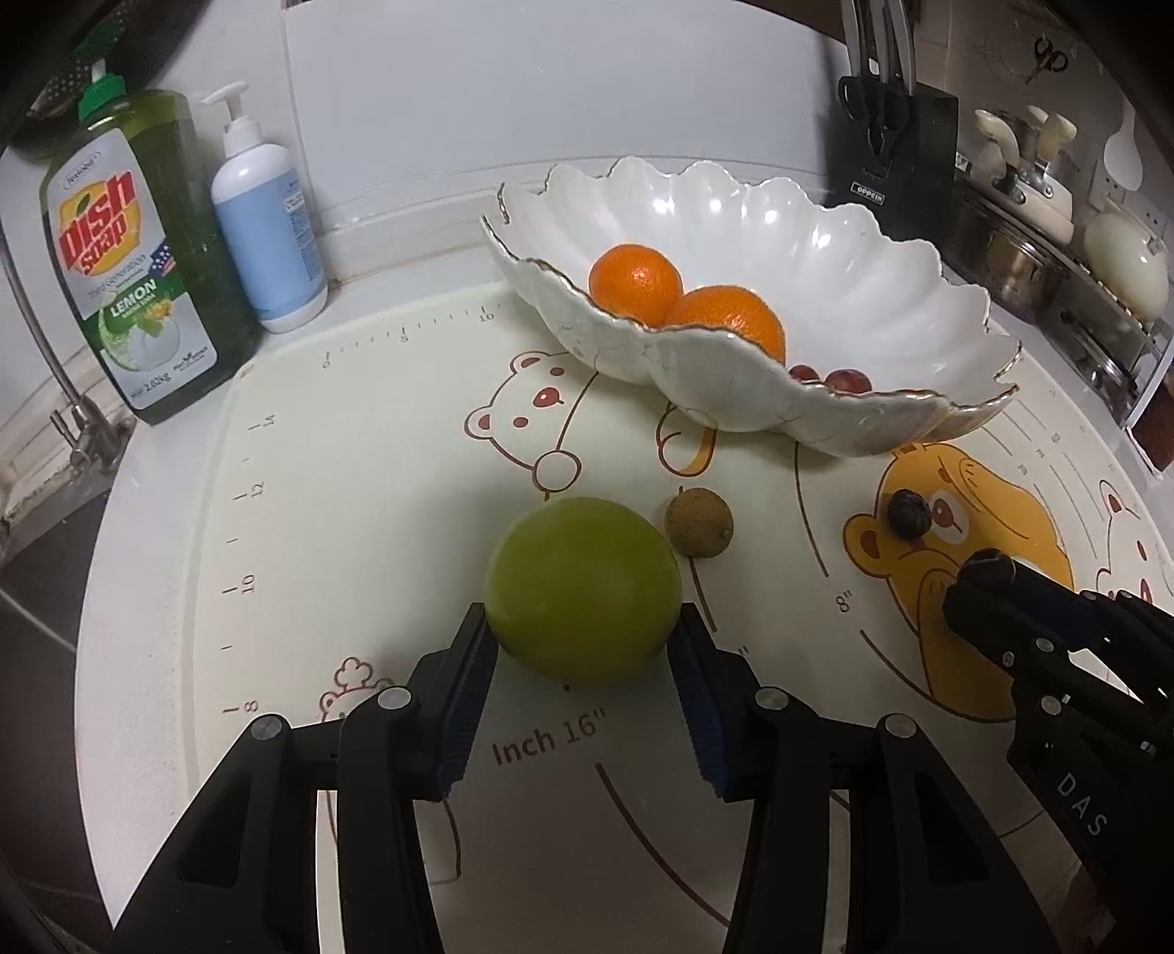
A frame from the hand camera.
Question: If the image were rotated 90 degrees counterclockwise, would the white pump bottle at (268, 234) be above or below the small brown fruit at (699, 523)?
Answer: below

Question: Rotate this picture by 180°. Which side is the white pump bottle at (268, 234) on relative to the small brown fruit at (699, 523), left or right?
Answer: right

